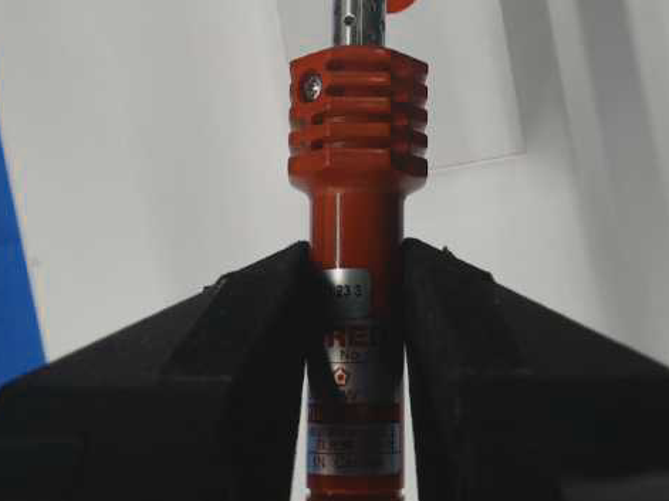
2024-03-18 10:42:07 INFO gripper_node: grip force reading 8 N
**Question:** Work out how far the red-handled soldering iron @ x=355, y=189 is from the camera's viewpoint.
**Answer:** around 0.153 m

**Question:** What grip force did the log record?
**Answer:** The log recorded a grip force of 8 N.

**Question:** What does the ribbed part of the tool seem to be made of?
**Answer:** The ribbed part seems to be made of plastic.

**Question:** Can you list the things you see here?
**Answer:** I can see a tool that looks like a soldering iron, two gripper jaws, a pale surface behind them and a strip of blue at the left edge.

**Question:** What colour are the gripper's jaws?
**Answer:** The gripper's jaws are black.

